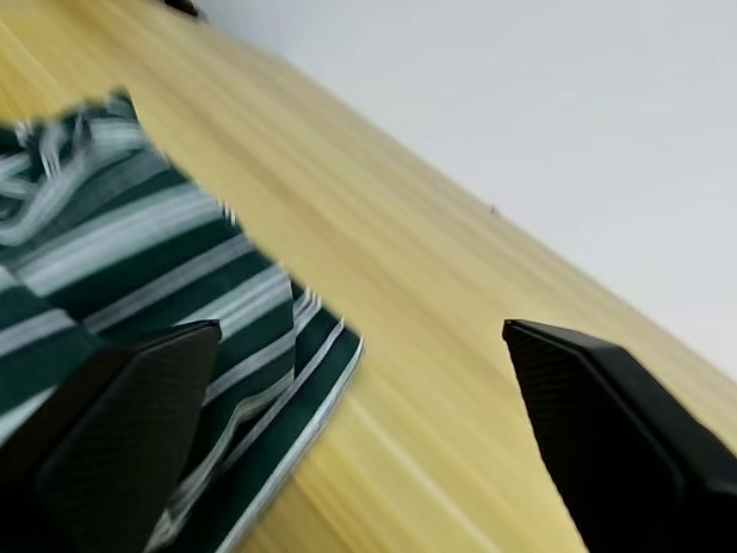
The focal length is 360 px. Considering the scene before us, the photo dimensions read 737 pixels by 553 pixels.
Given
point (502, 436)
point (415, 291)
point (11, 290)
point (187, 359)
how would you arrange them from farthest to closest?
point (415, 291), point (502, 436), point (11, 290), point (187, 359)

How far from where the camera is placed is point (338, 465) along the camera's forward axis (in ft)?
0.49

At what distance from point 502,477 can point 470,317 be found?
150 millimetres

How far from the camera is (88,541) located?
5.0cm

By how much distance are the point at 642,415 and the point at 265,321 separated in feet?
0.46

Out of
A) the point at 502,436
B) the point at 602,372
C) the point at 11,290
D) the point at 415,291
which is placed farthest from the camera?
the point at 415,291

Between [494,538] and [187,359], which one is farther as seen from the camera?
[494,538]

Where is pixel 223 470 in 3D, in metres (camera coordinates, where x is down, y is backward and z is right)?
(0.069, -0.124, -0.051)

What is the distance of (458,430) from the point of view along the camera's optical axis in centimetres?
20.1

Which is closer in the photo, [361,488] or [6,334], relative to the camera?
[6,334]

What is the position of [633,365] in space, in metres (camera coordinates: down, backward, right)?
(0.016, -0.065, 0.048)

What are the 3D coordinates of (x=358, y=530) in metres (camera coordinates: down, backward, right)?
(0.095, -0.131, -0.004)

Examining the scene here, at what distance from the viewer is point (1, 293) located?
0.369 ft

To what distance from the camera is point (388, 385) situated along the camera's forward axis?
0.20 meters

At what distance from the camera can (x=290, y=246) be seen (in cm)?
27.1

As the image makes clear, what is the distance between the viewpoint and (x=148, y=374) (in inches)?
2.63

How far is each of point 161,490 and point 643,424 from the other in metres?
0.09

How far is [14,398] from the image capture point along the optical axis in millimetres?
96

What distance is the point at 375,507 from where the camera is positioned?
0.466 ft

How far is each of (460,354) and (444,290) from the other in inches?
3.42

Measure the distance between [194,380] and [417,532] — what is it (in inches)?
4.52

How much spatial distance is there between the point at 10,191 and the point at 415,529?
0.23 meters

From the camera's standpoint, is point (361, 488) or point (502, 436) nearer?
point (361, 488)
